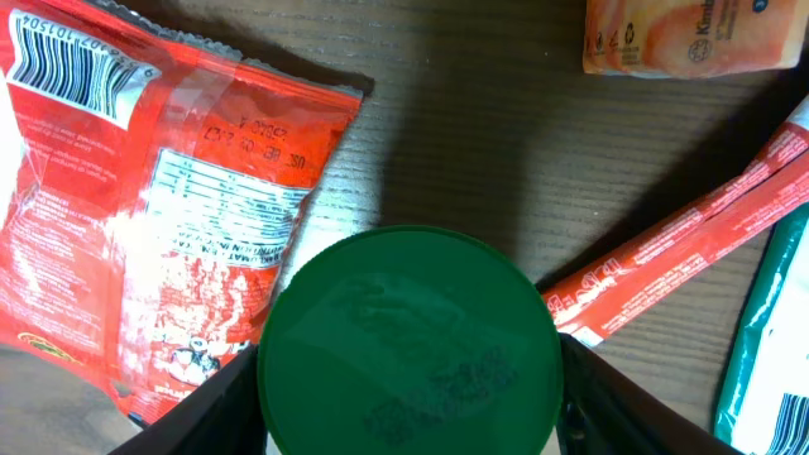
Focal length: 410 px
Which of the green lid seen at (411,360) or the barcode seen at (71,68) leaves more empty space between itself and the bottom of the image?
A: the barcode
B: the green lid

A: the barcode

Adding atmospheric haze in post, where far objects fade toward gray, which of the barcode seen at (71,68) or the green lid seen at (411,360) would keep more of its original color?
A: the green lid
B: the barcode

A: the green lid

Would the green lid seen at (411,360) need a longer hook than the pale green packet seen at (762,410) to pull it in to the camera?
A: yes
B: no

B: no

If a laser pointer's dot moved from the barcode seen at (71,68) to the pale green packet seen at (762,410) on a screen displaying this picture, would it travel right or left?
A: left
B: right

B: right

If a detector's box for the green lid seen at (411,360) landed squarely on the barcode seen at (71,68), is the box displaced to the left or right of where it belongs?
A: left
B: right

A: left

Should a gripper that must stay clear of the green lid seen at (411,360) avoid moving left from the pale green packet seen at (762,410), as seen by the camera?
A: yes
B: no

A: yes

